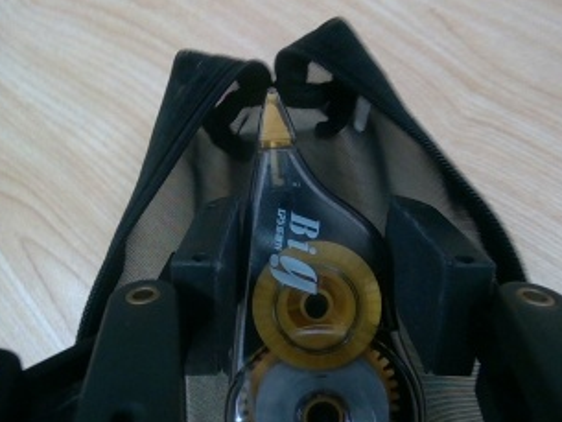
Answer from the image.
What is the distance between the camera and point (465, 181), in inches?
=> 7.0 inches.
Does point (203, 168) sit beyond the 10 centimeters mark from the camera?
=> Yes.
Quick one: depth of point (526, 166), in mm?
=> 178 millimeters.
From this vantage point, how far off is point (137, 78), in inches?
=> 8.4 inches.
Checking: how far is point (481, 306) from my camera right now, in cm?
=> 7.3 centimeters.
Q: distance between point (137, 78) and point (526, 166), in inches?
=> 7.7 inches.
